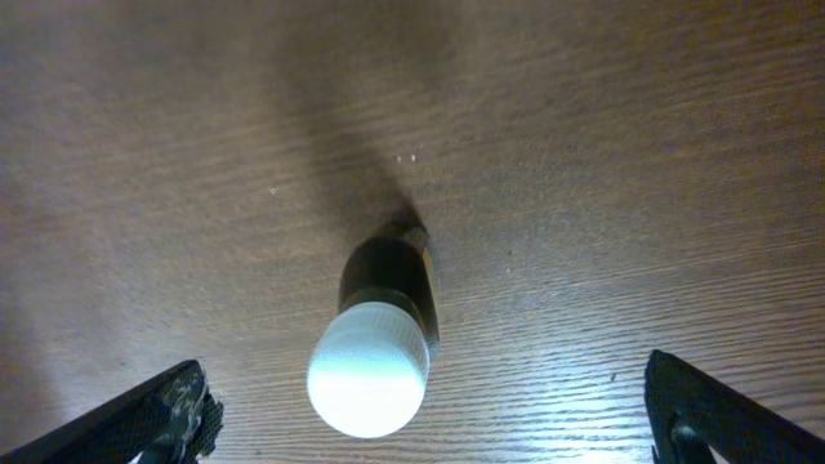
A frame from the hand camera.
**Give the straight-line distance between the small bottle and the tool tip.**
roughly 1.0 cm

